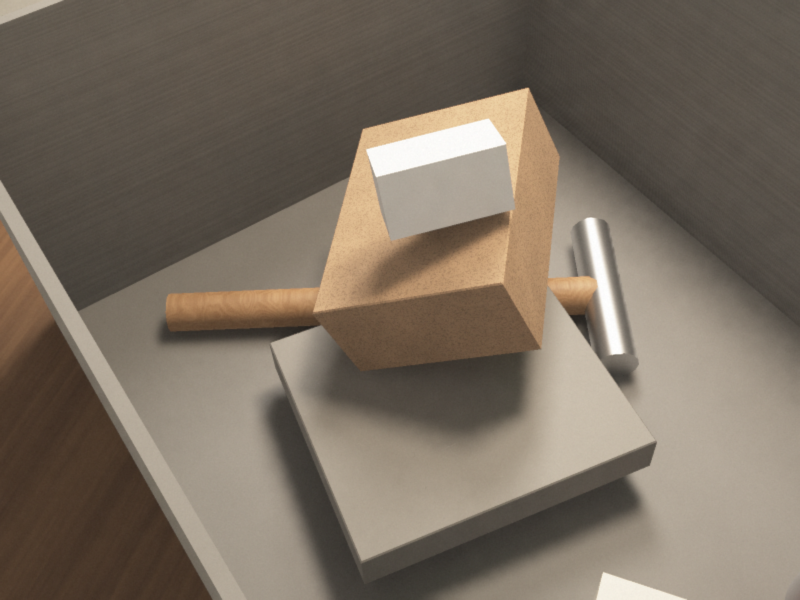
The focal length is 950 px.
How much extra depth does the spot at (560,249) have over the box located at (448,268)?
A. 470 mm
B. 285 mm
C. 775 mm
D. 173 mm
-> D. 173 mm
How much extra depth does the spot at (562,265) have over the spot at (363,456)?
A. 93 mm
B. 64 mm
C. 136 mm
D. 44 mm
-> C. 136 mm
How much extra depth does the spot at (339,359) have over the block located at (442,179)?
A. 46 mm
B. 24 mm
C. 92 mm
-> C. 92 mm
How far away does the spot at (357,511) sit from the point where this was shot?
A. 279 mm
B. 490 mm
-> B. 490 mm
